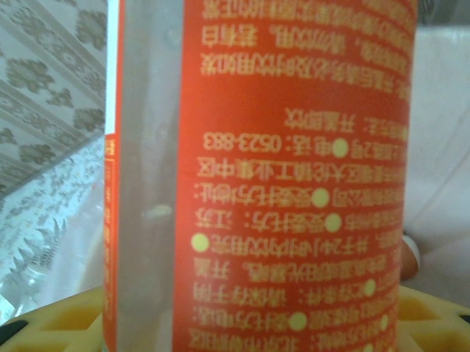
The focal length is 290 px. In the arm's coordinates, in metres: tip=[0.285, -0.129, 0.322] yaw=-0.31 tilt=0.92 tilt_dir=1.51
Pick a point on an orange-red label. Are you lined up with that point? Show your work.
Orange-red label: pixel (294, 183)
Spot straight below the gripper: (240, 284)
Gap right in the picture: about 0.025 m
Gap up in the picture: about 0.010 m
Picture right, in the arm's axes = (cos(yaw), sin(yaw)) = (cos(-0.31), sin(-0.31)) = (0.952, -0.305)
Picture up, in the arm's axes = (-sin(yaw), cos(yaw)) = (0.305, 0.952)
Move = gap right * picture right + gap up * picture up = 0.025 * (0.952, -0.305) + 0.010 * (0.305, 0.952) = (0.027, 0.002) m
New position = tip + move = (0.285, -0.129) + (0.027, 0.002) = (0.312, -0.127) m
Length of the move = sqrt(0.027^2 + 0.002^2) = 0.027 m
Lined up (within 0.02 m)? 0.027 >= 0.02, so no
